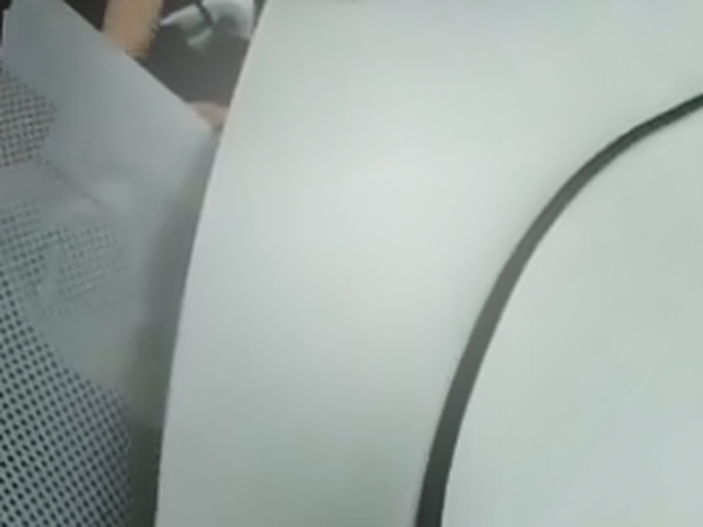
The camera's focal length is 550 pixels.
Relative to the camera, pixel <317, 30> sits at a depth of 0.346 m.
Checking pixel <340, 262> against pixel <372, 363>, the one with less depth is pixel <372, 363>.
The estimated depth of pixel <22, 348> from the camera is 0.181 m.
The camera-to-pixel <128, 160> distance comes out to 0.250 m.
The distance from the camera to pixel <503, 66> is 0.261 m.
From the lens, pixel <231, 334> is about 0.187 m away.
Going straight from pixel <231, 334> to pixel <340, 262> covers 0.046 m.
